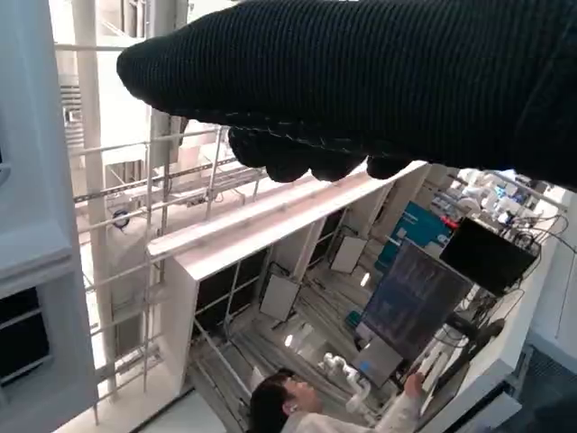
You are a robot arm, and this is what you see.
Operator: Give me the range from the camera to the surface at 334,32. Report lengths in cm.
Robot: 6.2
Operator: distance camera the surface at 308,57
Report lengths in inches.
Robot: 2.5
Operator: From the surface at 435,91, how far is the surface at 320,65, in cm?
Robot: 2.0
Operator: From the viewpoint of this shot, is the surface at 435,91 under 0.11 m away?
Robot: yes
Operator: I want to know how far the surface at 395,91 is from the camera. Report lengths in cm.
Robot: 6.0
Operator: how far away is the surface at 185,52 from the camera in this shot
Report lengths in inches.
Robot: 3.0
